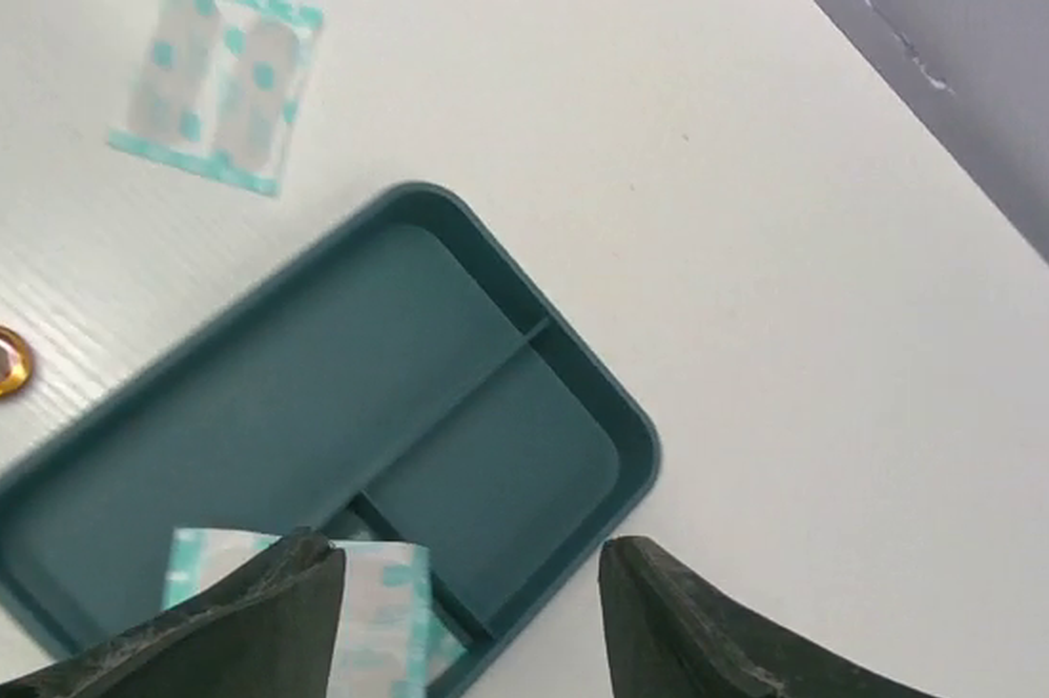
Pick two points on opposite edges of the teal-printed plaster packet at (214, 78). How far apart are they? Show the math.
True span ~ 6.0 cm
Edges: (146, 58), (298, 103)
Span in pixels = sqrt((298 - 146)**2 + (103 - 58)**2) = 159 px
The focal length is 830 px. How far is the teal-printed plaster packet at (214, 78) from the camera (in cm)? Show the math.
Distance = focal length * true span / span in pixels = 830 * 6.0 / 159 = 31.3 cm
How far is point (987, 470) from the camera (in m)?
0.43
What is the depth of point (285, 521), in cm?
30.6
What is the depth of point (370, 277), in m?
0.34
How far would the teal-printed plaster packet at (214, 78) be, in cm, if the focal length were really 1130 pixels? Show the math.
Distance = focal length * true span / span in pixels = 1130 * 6.0 / 159 = 42.6 cm
